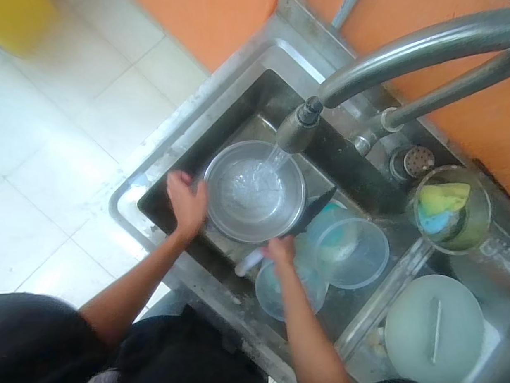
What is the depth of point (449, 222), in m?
0.51
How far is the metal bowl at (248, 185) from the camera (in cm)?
62.6
